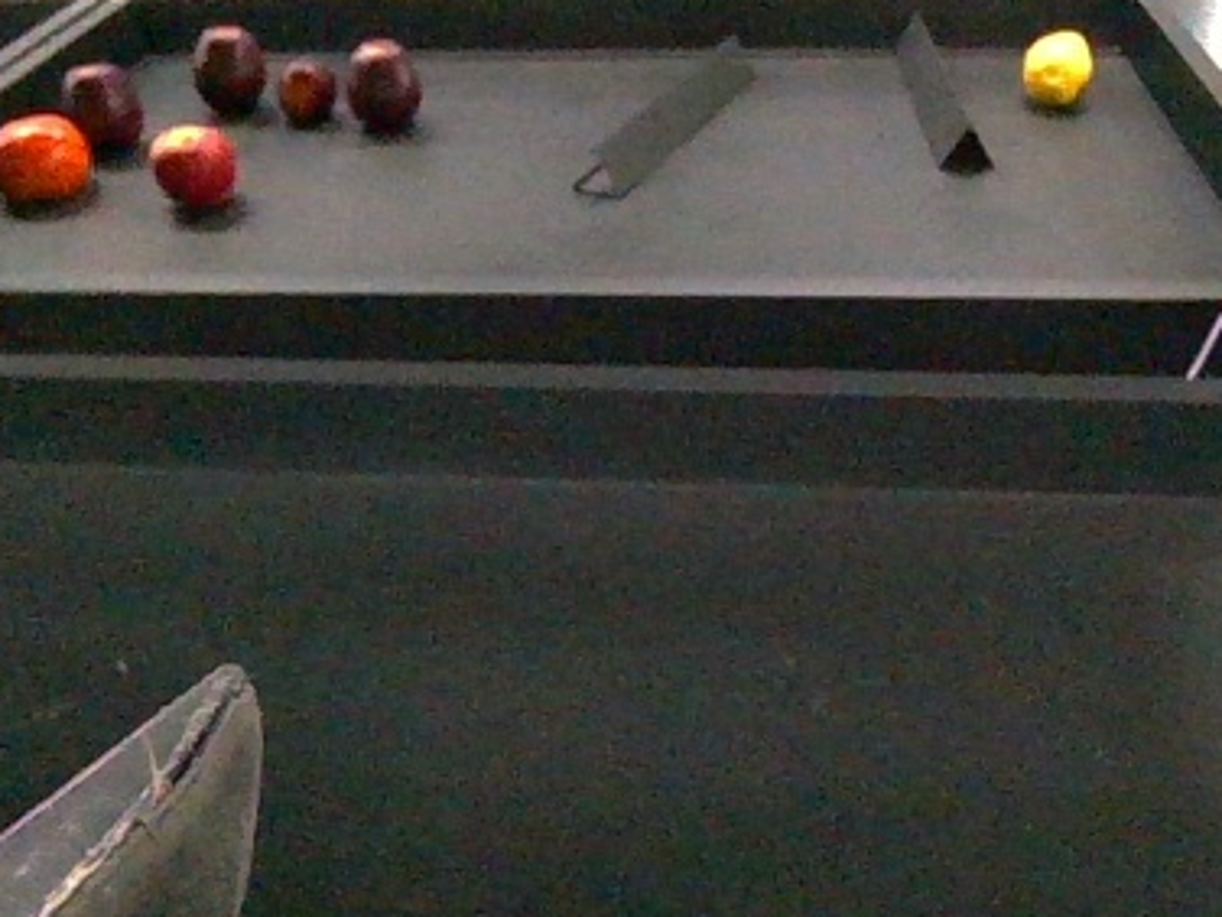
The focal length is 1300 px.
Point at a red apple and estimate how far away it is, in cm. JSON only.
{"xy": [196, 160], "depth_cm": 111.5}
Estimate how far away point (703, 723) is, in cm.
65.6
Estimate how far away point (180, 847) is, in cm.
8.3
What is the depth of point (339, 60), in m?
1.409
